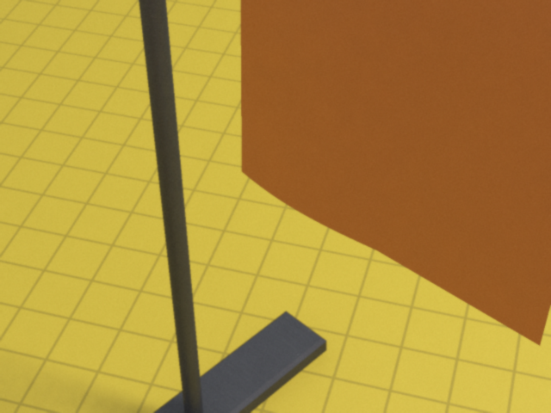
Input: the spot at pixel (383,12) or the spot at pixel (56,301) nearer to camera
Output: The spot at pixel (383,12).
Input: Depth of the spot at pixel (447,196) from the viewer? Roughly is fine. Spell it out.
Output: Two hundred seventy millimetres.
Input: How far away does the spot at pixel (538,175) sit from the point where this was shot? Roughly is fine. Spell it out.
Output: Two hundred forty-four millimetres.
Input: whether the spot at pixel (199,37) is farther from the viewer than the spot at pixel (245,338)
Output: Yep.
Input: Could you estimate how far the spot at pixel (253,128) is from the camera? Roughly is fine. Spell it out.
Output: Three hundred twelve millimetres.
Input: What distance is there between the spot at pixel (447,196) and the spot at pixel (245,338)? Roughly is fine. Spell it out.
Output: Two hundred ninety-three millimetres.
